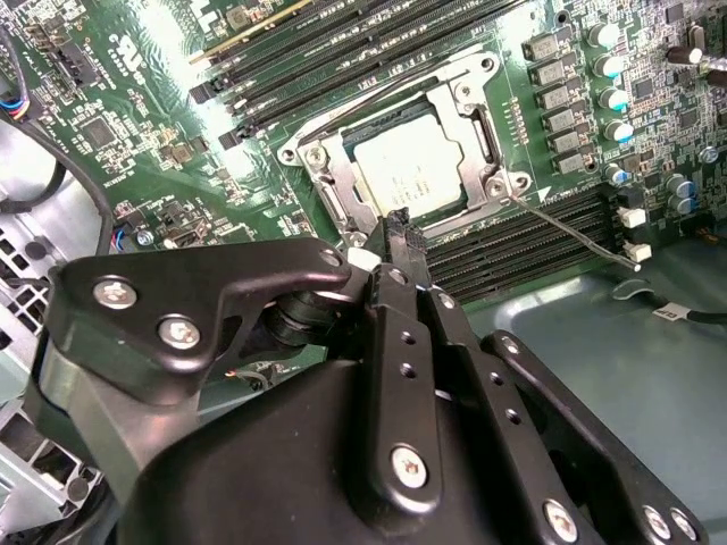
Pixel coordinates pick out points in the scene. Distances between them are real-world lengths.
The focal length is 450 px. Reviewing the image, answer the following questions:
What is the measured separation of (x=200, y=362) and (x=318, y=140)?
14.8cm

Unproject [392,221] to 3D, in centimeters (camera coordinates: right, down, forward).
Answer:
(1.1, -1.7, 15.6)

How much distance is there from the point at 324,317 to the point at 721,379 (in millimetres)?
158

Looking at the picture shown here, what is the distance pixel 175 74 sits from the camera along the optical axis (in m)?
0.19

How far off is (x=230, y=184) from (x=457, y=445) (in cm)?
17.1

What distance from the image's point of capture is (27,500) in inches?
8.26

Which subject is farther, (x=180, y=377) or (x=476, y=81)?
(x=476, y=81)

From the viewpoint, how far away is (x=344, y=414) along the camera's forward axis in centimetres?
7.6

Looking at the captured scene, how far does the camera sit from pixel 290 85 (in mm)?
189

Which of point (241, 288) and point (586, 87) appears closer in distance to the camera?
point (241, 288)

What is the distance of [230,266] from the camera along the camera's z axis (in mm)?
91

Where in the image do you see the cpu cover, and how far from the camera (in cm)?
(326,181), 20.7 cm

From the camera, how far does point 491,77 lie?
0.19 meters

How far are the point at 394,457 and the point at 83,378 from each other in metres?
0.05

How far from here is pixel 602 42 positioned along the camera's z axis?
0.569ft

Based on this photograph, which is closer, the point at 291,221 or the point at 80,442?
the point at 80,442

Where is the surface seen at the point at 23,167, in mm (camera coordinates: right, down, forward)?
(-171, -52, 224)

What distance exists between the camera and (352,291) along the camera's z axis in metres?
0.12
